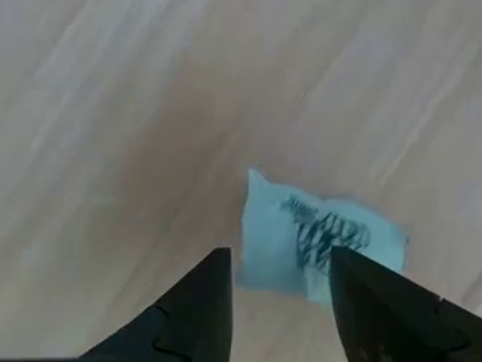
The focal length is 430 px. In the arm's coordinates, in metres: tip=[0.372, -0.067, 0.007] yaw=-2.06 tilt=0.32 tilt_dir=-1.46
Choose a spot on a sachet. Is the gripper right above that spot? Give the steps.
Sachet: at (322, 237)
Where the gripper would land: (278, 260)
Offset right in the picture ≈ 0.012 m
Offset up in the picture ≈ 0.005 m
Picture right, in the arm's axes = (cos(yaw), sin(yaw)) = (cos(-2.06), sin(-2.06)) = (-0.470, -0.883)
Picture up, in the arm's axes = (-sin(yaw), cos(yaw)) = (0.883, -0.470)
Move = offset right × picture right + offset up × picture up = 0.012 × (-0.470, -0.883) + 0.005 × (0.883, -0.470) = (-0.001, -0.013) m
Goal = tip + move = (0.372, -0.067) + (-0.001, -0.013) = (0.371, -0.080) m
Length of the move = √((-0.001)² + (-0.013)²) = 0.013 m
Lined up (within 0.02 m)? 0.013 < 0.02, so yes
